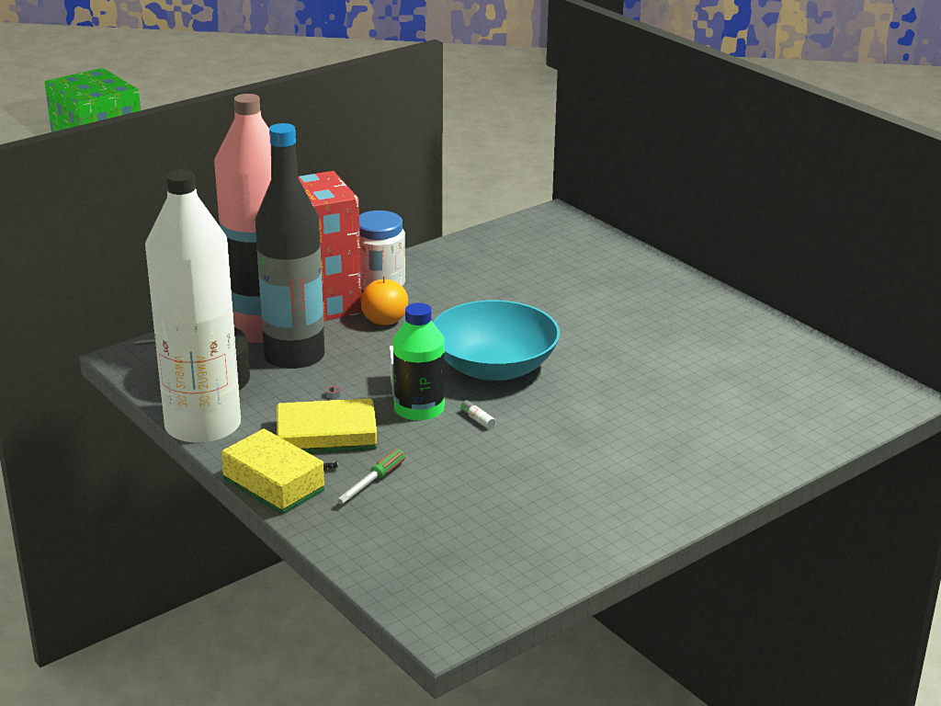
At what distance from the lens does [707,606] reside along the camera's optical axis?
92.96 inches

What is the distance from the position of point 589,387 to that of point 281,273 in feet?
1.297

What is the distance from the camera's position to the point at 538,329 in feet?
6.340

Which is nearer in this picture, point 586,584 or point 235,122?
point 586,584

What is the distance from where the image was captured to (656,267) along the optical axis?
2151 millimetres

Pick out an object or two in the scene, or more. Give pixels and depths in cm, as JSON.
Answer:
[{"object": "bottle", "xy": [192, 316], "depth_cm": 167.6}, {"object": "screwdriver", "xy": [376, 473], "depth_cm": 168.7}]

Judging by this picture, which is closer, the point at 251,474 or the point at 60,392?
the point at 251,474

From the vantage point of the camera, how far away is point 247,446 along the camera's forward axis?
1682 mm

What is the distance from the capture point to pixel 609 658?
2.531 meters

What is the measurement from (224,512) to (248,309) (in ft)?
2.512

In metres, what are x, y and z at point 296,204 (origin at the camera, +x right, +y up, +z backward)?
(-0.204, 0.174, -1.808)

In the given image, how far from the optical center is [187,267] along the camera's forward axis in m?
1.646

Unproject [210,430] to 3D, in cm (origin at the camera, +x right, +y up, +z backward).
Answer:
(-29.5, -8.8, -175.3)

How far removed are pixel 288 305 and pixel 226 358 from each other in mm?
155

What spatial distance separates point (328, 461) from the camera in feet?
5.663

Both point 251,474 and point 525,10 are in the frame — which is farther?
point 525,10

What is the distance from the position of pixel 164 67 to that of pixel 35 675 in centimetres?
286.8

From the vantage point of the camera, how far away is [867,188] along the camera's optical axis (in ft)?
6.101
